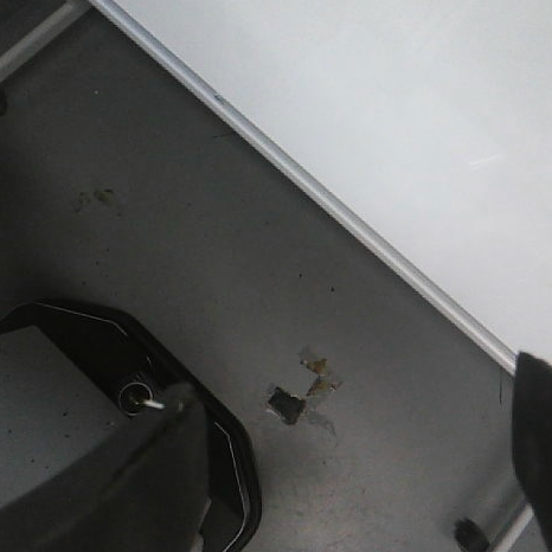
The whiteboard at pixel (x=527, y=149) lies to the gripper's right.
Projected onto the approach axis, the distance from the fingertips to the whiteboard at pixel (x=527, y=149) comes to 25.6cm.
